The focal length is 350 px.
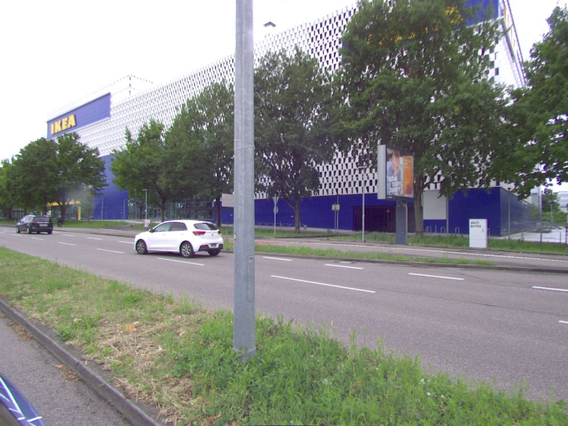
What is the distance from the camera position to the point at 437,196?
31.3 meters

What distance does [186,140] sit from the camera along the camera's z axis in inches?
1475

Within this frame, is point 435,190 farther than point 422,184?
Yes

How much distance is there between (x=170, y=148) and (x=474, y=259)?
1256 inches

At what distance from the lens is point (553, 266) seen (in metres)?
12.0

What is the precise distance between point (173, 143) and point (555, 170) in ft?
114

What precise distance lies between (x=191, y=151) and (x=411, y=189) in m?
23.0

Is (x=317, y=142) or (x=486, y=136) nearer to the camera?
(x=486, y=136)

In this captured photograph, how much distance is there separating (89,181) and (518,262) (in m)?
63.0

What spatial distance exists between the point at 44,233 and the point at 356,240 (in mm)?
26845

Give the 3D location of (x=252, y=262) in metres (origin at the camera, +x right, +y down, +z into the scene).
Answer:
(-1.08, 1.69, 12.40)

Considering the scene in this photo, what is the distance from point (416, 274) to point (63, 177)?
64.3 m

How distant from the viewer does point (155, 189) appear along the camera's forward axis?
49.0m

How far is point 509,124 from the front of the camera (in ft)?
76.5

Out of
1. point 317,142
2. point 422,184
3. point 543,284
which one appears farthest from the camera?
point 317,142

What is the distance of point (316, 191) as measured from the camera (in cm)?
3894

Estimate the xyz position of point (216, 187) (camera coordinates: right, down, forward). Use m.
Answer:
(-7.35, -2.71, 38.80)

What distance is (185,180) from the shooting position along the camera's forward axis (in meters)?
44.2

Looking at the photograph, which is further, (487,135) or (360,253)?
(487,135)

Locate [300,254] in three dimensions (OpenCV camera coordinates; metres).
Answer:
(0.70, 1.68, 14.67)

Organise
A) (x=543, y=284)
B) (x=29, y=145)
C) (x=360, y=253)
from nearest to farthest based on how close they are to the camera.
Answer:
(x=543, y=284) < (x=360, y=253) < (x=29, y=145)

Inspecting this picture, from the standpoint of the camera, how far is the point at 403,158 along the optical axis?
2027 centimetres

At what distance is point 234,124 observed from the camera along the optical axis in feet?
10.1
